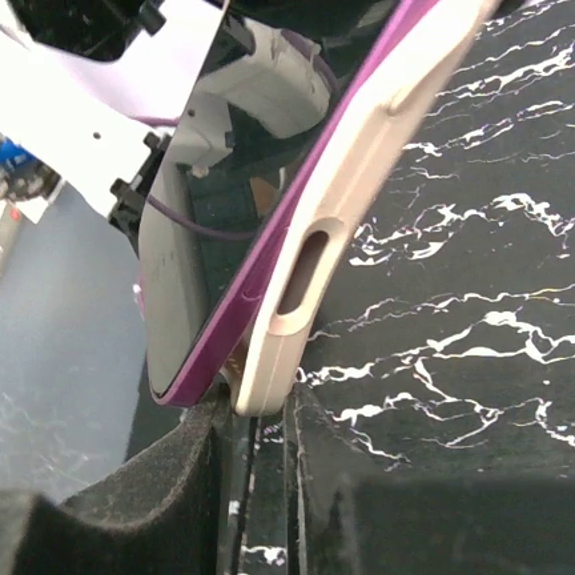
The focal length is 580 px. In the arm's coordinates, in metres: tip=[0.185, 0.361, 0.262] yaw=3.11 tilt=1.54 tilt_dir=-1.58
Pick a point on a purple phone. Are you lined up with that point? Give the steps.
Purple phone: pixel (282, 76)
Where the gripper would land if lowered vertically: (259, 393)
Error right in the image ≈ 0.040 m
Error up in the image ≈ 0.016 m
Image right, in the arm's axes = (cos(yaw), sin(yaw)) = (cos(3.11), sin(3.11)) = (-1.000, 0.032)
Image up, in the arm's axes = (-sin(yaw), cos(yaw)) = (-0.032, -1.000)
Move = error right × image right + error up × image up = 0.040 × (-1.000, 0.032) + 0.016 × (-0.032, -1.000) = (-0.041, -0.015) m
Goal = tip + move = (0.185, 0.361) + (-0.041, -0.015) = (0.144, 0.346) m
Distance to move = √((-0.041)² + (-0.015)²) = 0.044 m
Lined up (within 0.02 m)? 0.044 ≥ 0.02, so no
